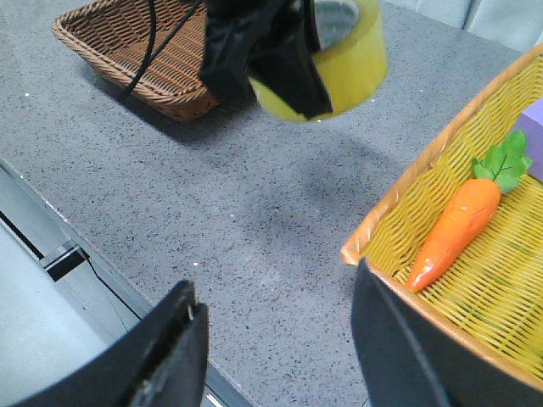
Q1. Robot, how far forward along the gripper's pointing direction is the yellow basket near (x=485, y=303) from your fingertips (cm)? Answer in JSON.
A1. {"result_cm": 20.0}

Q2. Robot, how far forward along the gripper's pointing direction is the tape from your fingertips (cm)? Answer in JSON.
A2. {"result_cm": 19.9}

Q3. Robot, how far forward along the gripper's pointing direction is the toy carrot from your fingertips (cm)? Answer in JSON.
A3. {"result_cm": 24.9}

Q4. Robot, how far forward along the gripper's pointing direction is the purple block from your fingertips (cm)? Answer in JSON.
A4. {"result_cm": 31.3}

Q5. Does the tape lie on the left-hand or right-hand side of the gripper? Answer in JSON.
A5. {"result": "right"}

